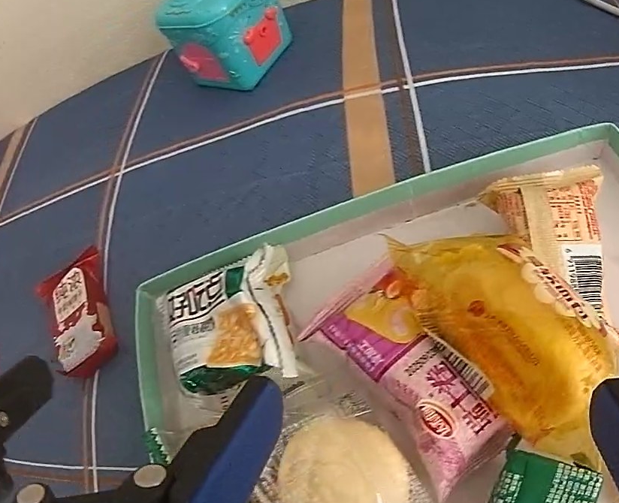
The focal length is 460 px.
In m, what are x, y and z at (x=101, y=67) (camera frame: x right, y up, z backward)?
(-0.244, 0.198, -0.453)

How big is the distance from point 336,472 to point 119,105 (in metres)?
0.40

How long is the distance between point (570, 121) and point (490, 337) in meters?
0.18

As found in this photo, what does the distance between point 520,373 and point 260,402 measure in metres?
0.10

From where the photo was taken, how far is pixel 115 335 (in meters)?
0.30

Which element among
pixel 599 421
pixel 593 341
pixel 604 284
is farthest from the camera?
pixel 604 284

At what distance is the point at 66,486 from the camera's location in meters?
0.26

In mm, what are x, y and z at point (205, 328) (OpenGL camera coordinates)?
(-51, -36, -217)

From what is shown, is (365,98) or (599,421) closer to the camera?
(599,421)

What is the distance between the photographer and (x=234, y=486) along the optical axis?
8.2 cm

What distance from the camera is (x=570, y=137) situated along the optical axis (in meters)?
0.22

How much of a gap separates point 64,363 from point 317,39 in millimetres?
315

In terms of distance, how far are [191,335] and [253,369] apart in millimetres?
37

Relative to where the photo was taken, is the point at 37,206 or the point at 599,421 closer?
the point at 599,421

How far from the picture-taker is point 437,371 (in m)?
0.18

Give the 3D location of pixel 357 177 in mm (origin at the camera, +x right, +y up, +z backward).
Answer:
(29, 45, -281)

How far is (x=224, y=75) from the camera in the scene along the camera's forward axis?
13.82 inches

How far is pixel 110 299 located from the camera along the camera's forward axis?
310 millimetres

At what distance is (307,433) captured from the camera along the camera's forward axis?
183 millimetres

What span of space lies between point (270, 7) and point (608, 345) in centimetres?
33.2

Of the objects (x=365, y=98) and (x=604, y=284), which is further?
(x=365, y=98)

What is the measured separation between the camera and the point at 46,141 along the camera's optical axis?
452 millimetres

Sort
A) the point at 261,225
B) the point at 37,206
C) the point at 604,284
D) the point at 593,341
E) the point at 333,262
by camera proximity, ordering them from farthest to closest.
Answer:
the point at 37,206
the point at 261,225
the point at 333,262
the point at 604,284
the point at 593,341
